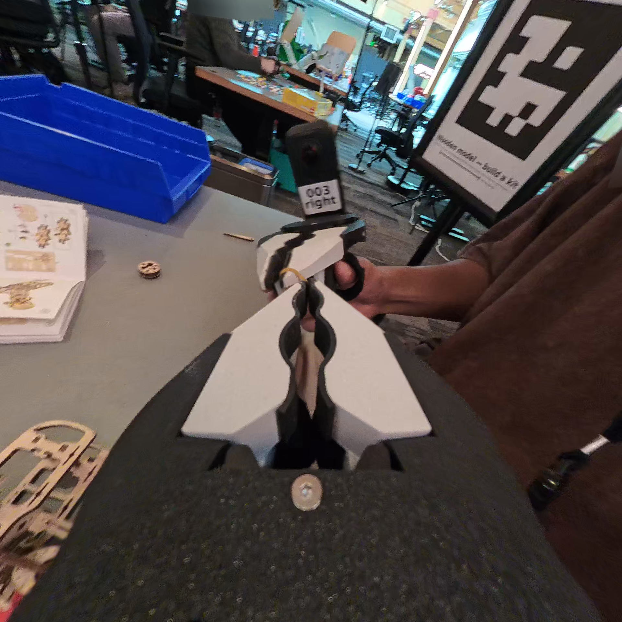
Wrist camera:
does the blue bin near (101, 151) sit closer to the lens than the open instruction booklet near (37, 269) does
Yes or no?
no
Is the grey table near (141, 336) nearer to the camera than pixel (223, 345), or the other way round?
pixel (223, 345)
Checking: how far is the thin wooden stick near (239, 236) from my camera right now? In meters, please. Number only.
0.474
